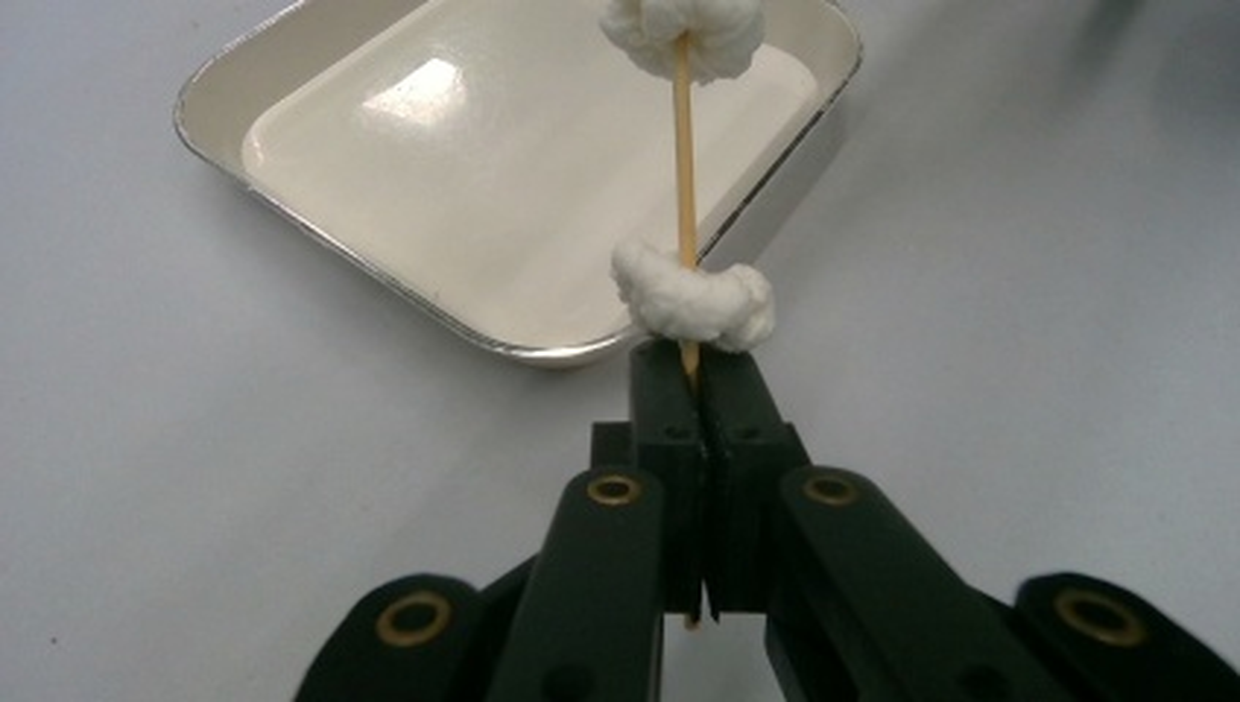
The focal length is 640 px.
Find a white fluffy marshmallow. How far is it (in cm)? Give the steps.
Pixel: (694, 305)
Opposite edges: (615, 279), (772, 317)
Size in pixels = √((772 − 615)² + (317 − 279)²) = 162 px
Actual size ≈ 2.1 cm
Depth = focal length × actual size / size in pixels = 640 × 2.1 / 162 = 8.3 cm
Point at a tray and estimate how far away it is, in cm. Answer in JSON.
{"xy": [445, 127], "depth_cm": 18.6}
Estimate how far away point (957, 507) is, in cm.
13.1
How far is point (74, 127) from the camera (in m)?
0.191
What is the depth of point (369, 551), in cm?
12.7
